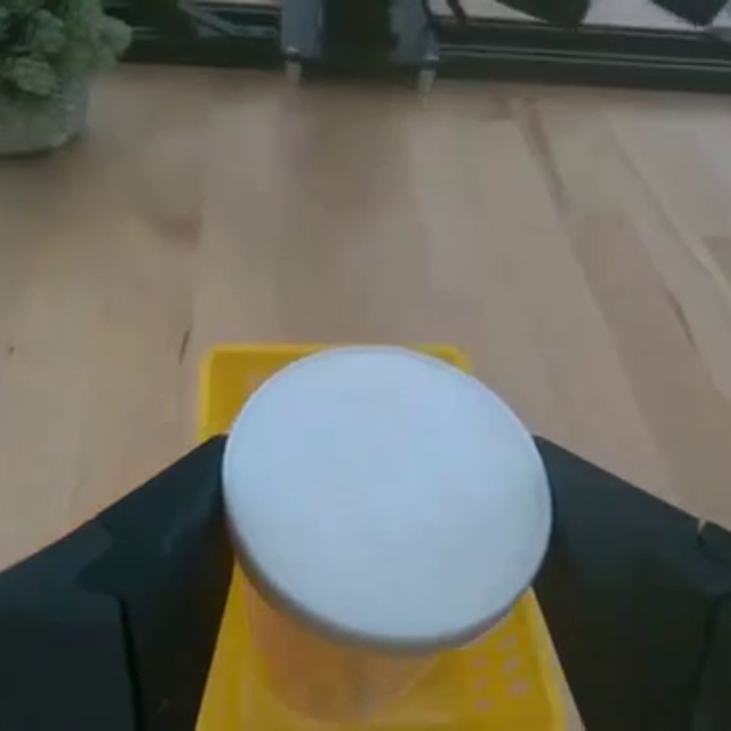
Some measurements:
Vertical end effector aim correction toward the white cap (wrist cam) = up
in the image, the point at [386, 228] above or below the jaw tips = above
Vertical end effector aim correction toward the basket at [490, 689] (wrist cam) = down
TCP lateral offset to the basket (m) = right: 0.046
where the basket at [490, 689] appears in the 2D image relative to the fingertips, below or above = below
